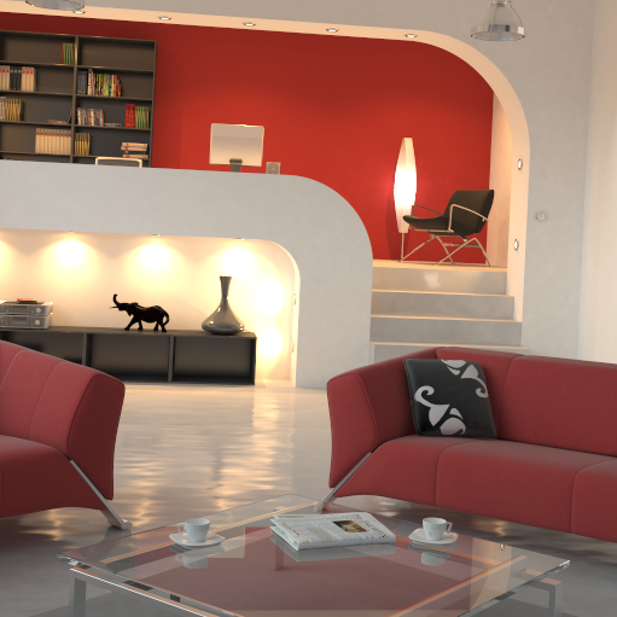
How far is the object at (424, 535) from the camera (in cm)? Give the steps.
Edges: (407, 537), (457, 537)
Physical span ≈ 16.5 cm
Span in the image = 457 - 407 = 50 px
Focal length ≈ 1070 px
Depth = focal length * physical span / span in the image = 1070 * 16.5 / 50 = 353.1 cm
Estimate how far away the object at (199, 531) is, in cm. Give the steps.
Edges: (175, 544), (223, 537)
Physical span ≈ 15.4 cm
Span in the image = sqrt((223 - 175)^2 + (544 - 537)^2) = 49 px
Depth = focal length * physical span / span in the image = 1070 * 15.4 / 49 = 336.3 cm
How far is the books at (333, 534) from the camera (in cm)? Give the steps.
Edges: (274, 533), (388, 529)
Physical span ≈ 38.1 cm
Span in the image = sqrt((388 - 274)^2 + (533 - 529)^2) = 114 px
Depth = focal length * physical span / span in the image = 1070 * 38.1 / 114 = 357.6 cm
